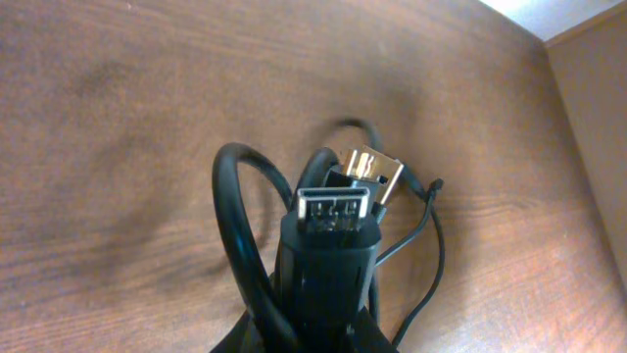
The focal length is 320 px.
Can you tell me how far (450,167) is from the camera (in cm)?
41.5

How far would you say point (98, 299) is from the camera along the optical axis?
0.174 meters

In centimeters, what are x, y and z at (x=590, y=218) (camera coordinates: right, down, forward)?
(61.7, 9.2, 70.3)

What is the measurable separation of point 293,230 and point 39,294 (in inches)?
6.73

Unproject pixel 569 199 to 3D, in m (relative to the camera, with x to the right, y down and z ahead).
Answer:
(0.534, 0.047, 0.658)

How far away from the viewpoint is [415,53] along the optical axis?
0.438 meters

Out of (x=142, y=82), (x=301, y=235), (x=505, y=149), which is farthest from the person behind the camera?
(x=505, y=149)

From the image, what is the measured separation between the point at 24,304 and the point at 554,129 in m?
0.906

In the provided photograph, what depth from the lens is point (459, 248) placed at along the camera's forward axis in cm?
38.3

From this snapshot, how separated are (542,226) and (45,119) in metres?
0.666

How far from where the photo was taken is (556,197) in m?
0.619

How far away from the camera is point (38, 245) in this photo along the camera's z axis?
0.543 feet

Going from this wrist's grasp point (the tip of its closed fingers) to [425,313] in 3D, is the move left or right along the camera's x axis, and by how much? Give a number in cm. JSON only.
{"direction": "right", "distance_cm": 11.4}

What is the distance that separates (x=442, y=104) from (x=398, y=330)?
0.306m

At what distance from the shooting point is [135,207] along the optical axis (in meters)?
0.196

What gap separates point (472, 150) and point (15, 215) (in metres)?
0.494

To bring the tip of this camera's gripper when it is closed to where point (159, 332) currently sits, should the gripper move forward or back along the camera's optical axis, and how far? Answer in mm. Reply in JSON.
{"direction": "forward", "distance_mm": 92}

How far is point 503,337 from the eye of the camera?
39.2 centimetres

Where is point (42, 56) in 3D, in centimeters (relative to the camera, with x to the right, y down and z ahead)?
(-16.2, -7.2, 18.7)

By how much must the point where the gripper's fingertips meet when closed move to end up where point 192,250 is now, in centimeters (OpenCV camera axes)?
(-7.9, 1.5, 11.4)

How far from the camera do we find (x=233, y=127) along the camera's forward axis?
0.249 m

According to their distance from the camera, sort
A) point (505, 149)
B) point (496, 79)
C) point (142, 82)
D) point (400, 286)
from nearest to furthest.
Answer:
point (142, 82) → point (400, 286) → point (505, 149) → point (496, 79)

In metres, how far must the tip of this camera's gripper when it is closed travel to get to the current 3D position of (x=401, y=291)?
0.243

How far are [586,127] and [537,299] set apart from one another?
1.813 ft

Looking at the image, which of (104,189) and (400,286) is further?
(400,286)

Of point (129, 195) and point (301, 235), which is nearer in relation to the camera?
point (301, 235)

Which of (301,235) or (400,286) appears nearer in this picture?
(301,235)
